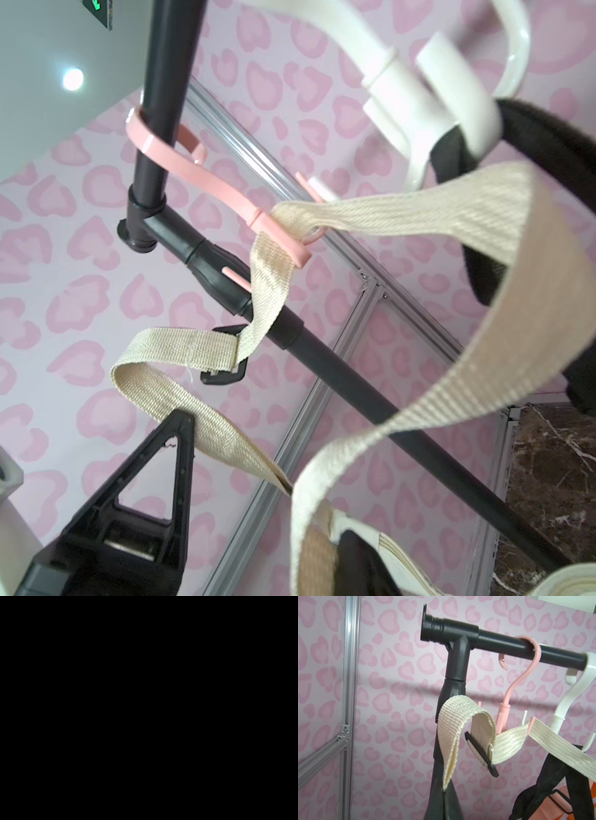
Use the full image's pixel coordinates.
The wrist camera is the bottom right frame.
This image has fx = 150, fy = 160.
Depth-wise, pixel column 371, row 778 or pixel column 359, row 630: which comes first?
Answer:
Going with pixel column 359, row 630.
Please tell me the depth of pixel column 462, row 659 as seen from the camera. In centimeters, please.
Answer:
14.9 cm or so.
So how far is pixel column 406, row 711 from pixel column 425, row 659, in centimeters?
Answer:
Roughly 19.0 cm in a straight line.
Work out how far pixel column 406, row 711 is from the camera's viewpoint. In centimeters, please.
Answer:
Maybe 54.5 cm.
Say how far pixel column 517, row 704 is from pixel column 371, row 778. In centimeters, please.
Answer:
About 64.6 cm, straight-line.
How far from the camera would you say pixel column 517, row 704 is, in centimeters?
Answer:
Estimated at 60.7 cm.
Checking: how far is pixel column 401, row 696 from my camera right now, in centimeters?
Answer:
Depth: 53.1 cm.
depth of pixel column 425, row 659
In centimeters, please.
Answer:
Somewhere near 51.4 cm.
